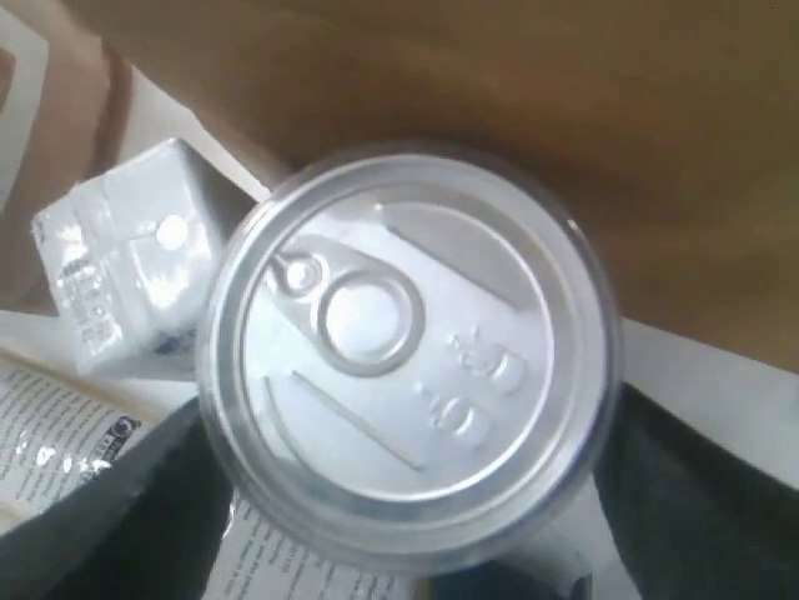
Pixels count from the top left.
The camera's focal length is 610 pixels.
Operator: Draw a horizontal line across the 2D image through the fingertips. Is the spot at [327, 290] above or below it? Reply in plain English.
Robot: The spot at [327, 290] appears above the fingertips in the 2D image.
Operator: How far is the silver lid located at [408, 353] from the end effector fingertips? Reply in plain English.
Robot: The gap from the gripper tips to the silver lid located at [408, 353] is around 28 mm.
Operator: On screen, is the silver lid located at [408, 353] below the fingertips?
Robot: No.
